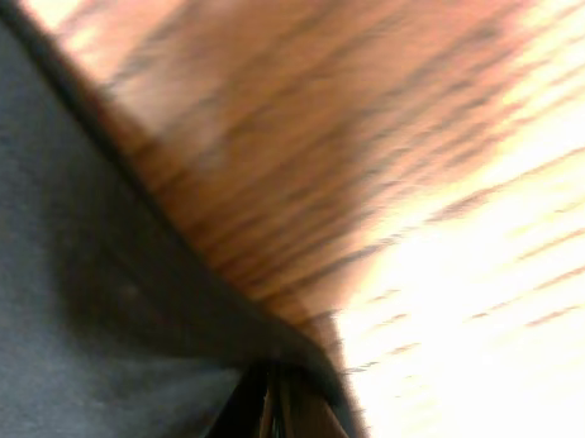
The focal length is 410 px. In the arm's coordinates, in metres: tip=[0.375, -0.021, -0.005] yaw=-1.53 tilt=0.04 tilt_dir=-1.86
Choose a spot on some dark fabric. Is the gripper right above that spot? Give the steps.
Dark fabric: at (67, 341)
Where the gripper would land: (275, 369)
Error right in the picture ≈ -0.048 m
Error up in the picture ≈ 0.009 m
Picture right, in the arm's axes = (cos(yaw), sin(yaw)) = (cos(-1.53), sin(-1.53)) = (0.041, -0.999)
Picture up, in the arm's axes = (-sin(yaw), cos(yaw)) = (0.999, 0.041)
Move = error right · picture right + error up · picture up = -0.048 · (0.041, -0.999) + 0.009 · (0.999, 0.041) = (0.007, 0.048) m
Goal = tip + move = (0.375, -0.021) + (0.007, 0.048) = (0.382, 0.027) m
Distance to move = √(0.007² + 0.048²) = 0.049 m
Lined up (within 0.02 m)? 0.049 ≥ 0.02, so no
